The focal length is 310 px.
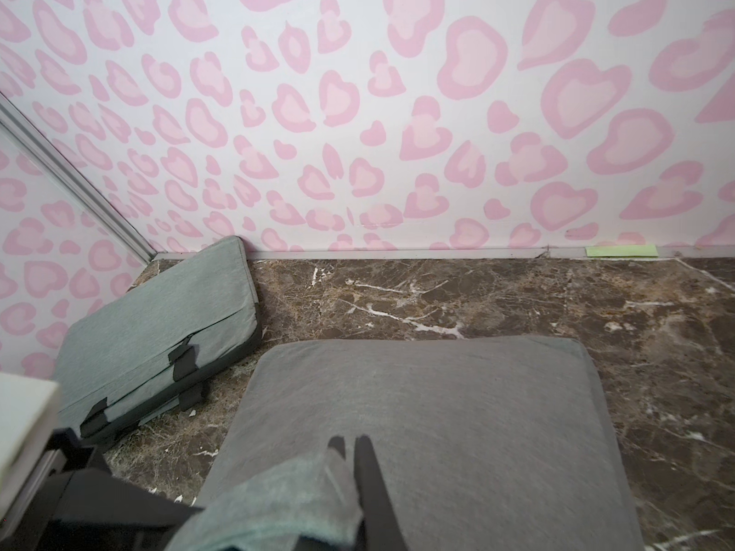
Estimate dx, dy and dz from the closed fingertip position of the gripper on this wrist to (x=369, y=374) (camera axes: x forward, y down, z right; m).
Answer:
(0.285, 0.062, 0.007)

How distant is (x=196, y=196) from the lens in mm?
589

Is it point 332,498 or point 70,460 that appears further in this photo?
point 70,460

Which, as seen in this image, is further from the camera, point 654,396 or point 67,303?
point 67,303

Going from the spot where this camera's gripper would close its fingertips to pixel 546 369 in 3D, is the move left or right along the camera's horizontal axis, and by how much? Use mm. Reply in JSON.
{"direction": "right", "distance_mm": 196}

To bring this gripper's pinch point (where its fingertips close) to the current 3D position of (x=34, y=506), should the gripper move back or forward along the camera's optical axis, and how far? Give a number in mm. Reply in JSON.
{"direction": "forward", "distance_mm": 23}

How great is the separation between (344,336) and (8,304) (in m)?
0.670

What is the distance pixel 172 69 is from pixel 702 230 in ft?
2.380

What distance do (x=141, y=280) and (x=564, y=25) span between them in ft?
2.772

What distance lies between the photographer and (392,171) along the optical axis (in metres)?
0.455

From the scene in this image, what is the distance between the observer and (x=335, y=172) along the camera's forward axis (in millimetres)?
479

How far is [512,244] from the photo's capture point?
49.7cm

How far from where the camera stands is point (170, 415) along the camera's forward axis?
444 millimetres

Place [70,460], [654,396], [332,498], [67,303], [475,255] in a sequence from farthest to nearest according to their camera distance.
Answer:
[67,303] → [475,255] → [654,396] → [70,460] → [332,498]

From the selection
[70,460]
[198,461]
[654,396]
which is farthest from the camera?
[198,461]

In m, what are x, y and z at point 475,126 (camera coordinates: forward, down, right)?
(0.385, -0.169, 0.129)

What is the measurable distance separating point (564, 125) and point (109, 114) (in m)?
0.683

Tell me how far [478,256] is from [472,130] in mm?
173

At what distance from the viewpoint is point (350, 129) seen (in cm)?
42.4

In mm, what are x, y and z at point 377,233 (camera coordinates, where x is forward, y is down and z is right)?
(548, -69, 15)

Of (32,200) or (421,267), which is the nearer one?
(421,267)

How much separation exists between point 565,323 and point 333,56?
40.6 cm

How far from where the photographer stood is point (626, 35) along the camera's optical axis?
0.982ft

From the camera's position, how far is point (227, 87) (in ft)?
1.376

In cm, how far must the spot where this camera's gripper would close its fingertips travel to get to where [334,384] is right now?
30.2

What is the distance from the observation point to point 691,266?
1.300 ft

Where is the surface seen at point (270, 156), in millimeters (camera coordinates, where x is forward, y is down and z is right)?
(485, -178, -158)
